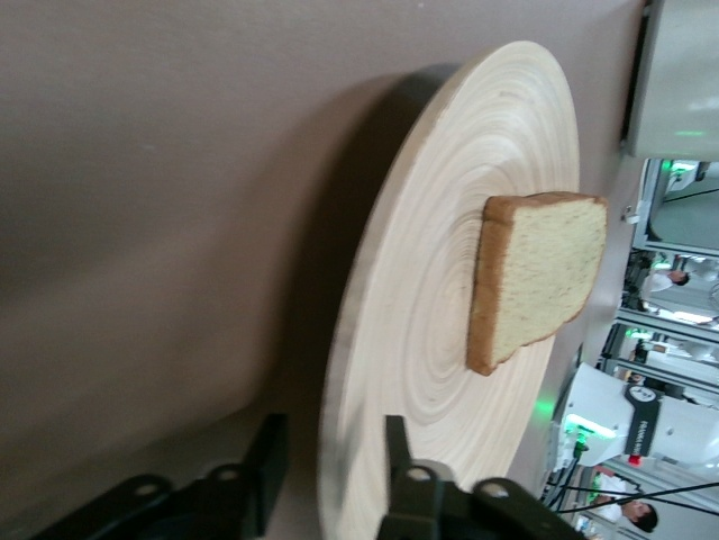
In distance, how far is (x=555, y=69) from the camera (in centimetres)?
23.1

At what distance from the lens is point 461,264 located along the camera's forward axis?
243 mm

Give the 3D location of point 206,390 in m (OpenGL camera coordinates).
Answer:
(-0.048, -0.036, -0.133)

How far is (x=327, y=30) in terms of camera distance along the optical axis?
14.3cm

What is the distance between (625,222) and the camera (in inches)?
38.52

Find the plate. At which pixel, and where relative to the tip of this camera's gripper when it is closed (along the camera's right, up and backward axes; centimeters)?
(404, 338), offset (3.0, 3.3, -3.6)

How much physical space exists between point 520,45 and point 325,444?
0.579ft

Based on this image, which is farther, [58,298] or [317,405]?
[317,405]

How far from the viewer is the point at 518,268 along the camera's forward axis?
255 mm

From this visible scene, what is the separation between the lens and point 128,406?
114mm

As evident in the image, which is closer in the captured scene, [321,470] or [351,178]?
[321,470]

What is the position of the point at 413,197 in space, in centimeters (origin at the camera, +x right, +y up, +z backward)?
(1.8, 2.7, -15.1)

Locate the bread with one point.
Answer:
[537, 276]

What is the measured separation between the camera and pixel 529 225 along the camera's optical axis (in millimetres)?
246

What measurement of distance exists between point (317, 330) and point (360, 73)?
0.319ft

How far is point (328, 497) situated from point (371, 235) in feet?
0.260

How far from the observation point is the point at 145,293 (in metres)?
0.111

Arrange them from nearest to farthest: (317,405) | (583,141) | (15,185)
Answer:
(15,185) → (317,405) → (583,141)

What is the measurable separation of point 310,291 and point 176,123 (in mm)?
74
